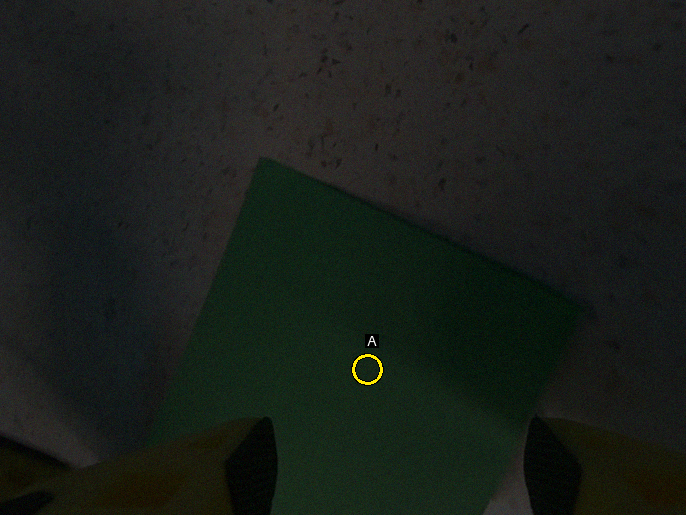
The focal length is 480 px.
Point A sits 13cm from the camera.
